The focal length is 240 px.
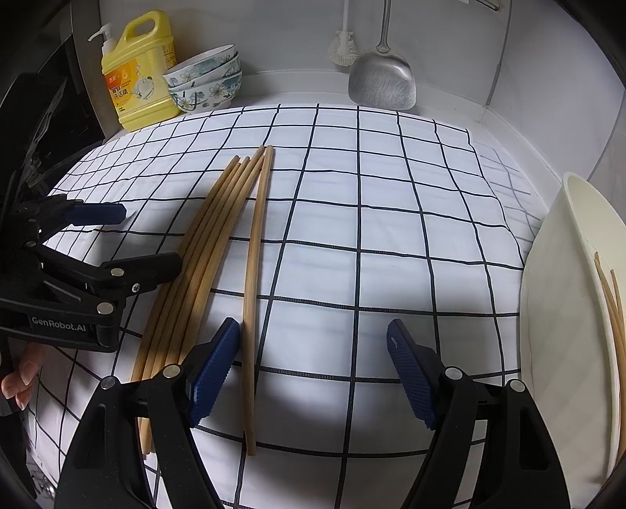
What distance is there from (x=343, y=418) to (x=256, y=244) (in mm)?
109

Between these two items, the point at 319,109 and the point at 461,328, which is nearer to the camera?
the point at 461,328

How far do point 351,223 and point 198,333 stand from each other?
0.12m

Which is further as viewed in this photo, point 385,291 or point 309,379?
point 385,291

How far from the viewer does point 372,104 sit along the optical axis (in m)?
0.26

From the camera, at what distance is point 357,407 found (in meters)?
0.10

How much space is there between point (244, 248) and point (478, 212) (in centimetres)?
18.6

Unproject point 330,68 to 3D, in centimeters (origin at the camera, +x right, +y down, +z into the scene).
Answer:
(2.5, -31.7, 28.8)

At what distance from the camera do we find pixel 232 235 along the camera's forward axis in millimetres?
152

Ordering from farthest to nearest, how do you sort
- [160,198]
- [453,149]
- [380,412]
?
1. [453,149]
2. [160,198]
3. [380,412]

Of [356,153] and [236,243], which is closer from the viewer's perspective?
[236,243]

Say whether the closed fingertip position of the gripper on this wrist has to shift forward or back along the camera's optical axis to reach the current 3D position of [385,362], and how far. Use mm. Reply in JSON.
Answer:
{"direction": "back", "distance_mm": 20}

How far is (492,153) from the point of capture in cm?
21.2

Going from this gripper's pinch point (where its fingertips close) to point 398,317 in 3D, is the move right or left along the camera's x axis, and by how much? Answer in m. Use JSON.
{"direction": "right", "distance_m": 0.044}

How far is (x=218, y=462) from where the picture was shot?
0.08 meters

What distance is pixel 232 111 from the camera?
243 millimetres

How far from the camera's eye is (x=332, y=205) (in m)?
0.17

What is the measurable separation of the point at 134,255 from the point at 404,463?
0.22m

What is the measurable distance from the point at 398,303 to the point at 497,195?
0.17m

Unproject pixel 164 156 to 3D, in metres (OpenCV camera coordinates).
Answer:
(-0.173, -0.127, 0.217)

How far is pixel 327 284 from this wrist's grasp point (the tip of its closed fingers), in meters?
0.03

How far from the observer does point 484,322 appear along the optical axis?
0.12m

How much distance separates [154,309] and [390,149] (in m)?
0.24

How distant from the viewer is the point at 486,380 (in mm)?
99

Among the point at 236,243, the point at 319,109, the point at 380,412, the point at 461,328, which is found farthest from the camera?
the point at 319,109

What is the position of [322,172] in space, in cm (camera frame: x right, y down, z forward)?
(0.7, -7.8, 18.7)

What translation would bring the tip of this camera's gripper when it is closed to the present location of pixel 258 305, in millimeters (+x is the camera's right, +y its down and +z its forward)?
(-31, -16, -3)
